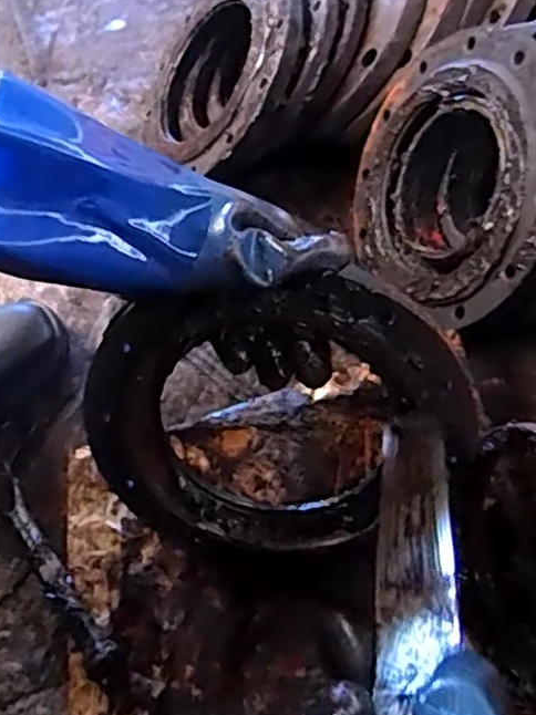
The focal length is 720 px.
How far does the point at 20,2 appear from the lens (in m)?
1.006

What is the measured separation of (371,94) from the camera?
25.94 inches

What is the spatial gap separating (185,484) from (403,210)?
1.025 ft

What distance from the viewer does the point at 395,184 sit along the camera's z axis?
2.109 ft

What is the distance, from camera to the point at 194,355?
24.95 inches

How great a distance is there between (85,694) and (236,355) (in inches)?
9.91

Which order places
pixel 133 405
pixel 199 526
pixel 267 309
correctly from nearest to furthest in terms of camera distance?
1. pixel 267 309
2. pixel 133 405
3. pixel 199 526

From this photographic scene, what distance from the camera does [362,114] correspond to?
669 millimetres

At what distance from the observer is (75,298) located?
2.228ft

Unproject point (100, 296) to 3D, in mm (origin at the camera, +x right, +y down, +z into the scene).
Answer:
(-158, -58, 672)

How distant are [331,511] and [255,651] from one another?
0.339 feet

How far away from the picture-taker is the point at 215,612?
500mm

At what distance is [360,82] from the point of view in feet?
2.134

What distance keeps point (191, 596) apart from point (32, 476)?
171mm

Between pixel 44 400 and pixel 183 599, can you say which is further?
pixel 44 400

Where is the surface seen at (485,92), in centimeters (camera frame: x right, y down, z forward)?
(16.3, -19.9, 53.8)

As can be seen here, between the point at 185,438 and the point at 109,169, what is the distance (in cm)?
26.2

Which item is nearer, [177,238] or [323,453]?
[177,238]

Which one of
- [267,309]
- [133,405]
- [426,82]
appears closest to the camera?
[267,309]

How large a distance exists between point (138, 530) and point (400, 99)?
0.426 meters

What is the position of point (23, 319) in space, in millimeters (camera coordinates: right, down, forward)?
(-215, -34, 627)

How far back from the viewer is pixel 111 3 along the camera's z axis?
39.57 inches

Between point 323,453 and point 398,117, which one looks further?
point 398,117
